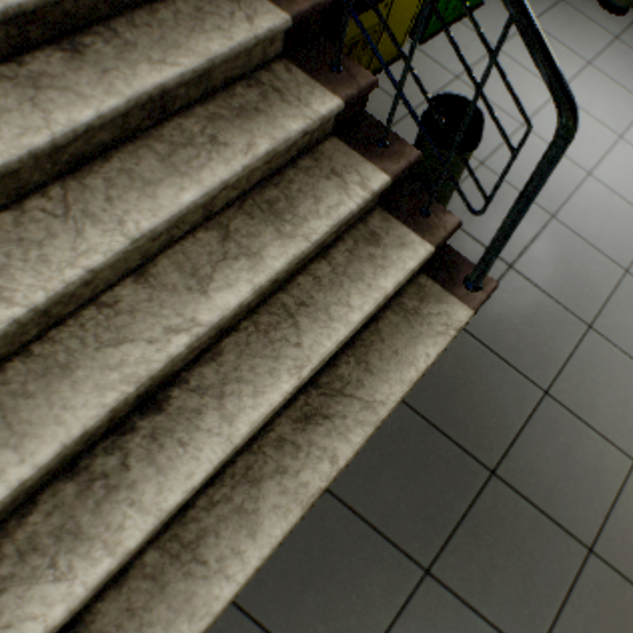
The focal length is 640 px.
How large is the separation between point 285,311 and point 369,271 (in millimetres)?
392

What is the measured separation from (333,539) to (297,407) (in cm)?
50

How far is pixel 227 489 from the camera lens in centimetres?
220

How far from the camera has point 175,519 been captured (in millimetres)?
2128

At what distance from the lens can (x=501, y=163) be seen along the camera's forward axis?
11.7 ft

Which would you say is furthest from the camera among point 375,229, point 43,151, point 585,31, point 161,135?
point 585,31

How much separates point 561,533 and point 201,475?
1452 mm

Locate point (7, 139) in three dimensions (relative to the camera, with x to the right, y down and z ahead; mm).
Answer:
(-817, -476, 1935)

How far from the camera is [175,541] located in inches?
82.4

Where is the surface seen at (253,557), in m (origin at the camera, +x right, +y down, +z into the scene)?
(-0.19, 0.78, 2.09)

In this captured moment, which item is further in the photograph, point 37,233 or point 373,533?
point 373,533

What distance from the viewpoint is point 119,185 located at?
2.14 meters

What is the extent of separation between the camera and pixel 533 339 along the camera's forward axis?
2.94 m

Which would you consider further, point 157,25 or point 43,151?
point 157,25

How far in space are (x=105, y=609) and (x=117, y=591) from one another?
2.2 inches

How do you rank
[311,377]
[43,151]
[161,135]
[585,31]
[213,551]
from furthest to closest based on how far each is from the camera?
[585,31]
[311,377]
[161,135]
[213,551]
[43,151]

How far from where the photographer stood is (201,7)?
7.83ft

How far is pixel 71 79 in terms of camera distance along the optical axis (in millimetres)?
2096

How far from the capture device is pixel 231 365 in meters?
2.25

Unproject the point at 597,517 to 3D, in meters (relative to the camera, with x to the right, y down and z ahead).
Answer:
(1.18, 0.85, 2.50)

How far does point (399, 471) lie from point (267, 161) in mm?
1269

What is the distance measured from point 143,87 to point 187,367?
888 millimetres

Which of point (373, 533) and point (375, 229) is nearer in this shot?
point (373, 533)
